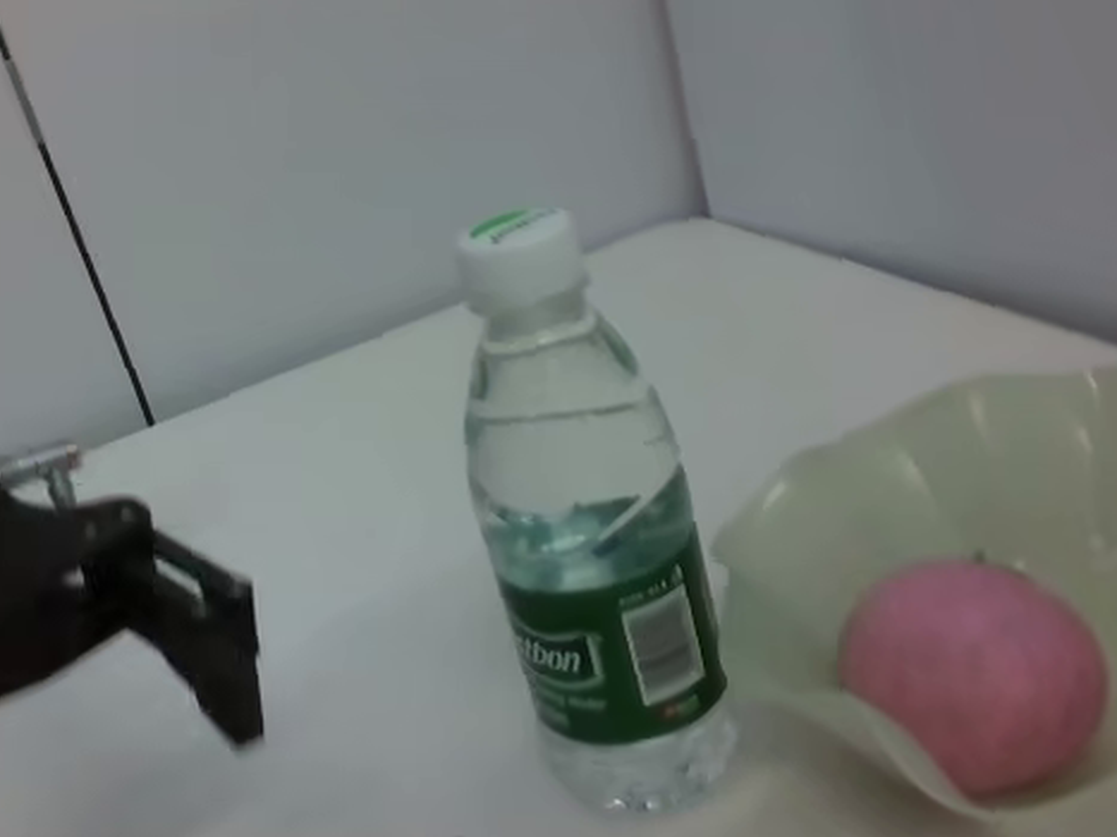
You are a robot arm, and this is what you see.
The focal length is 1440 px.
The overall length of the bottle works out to 18cm.
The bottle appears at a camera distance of 39cm.
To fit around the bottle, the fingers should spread 6cm.
